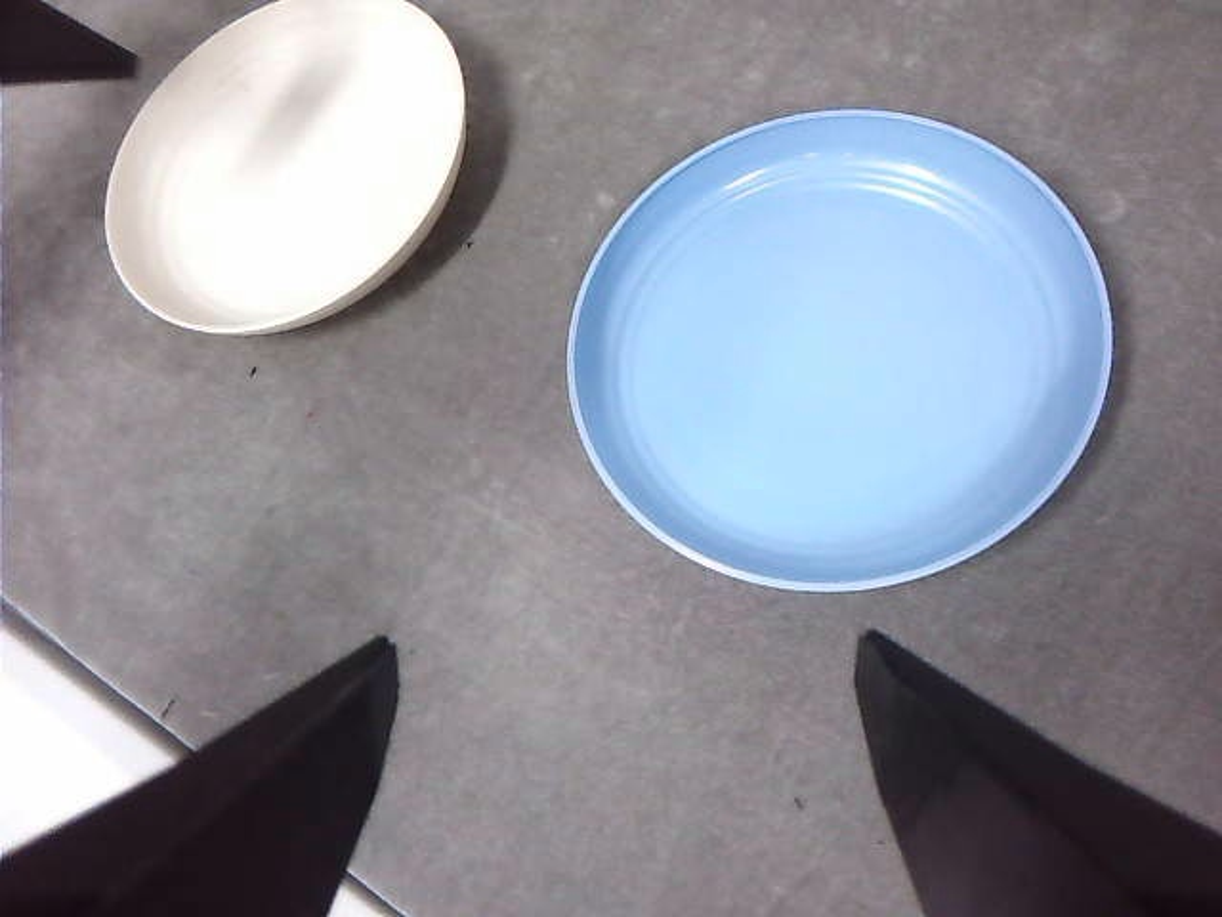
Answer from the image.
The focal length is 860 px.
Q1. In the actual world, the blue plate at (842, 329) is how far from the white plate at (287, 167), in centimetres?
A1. roughly 30.0 cm

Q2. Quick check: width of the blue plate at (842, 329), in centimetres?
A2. roughly 20.0 cm

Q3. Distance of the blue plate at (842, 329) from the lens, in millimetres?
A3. roughly 349 mm

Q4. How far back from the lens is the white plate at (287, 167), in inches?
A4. roughly 17.7 in

